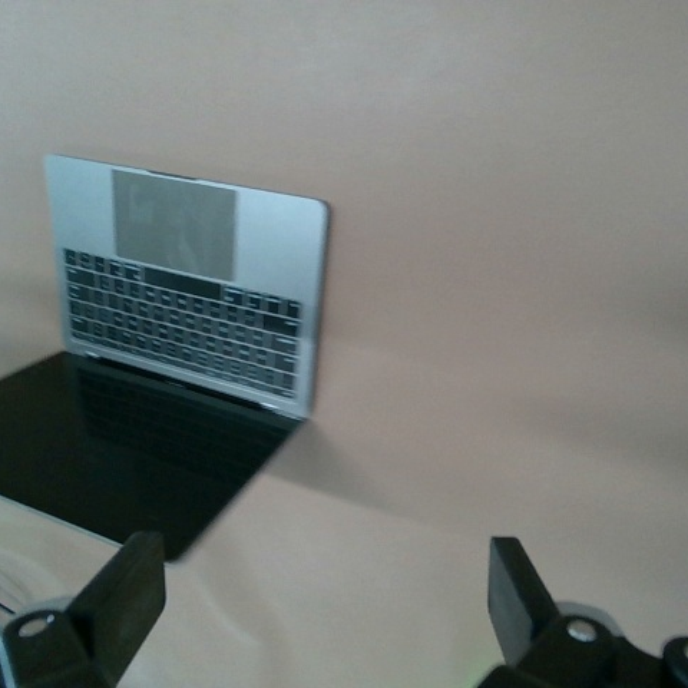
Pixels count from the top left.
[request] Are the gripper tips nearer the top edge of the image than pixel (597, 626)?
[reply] yes
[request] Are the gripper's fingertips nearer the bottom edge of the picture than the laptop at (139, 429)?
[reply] yes
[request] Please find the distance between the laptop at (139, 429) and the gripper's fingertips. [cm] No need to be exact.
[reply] 39
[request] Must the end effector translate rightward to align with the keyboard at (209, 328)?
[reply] no
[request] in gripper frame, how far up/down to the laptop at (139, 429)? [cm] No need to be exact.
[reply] 5 down
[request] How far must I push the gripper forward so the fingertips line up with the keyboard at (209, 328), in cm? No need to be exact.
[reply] 39
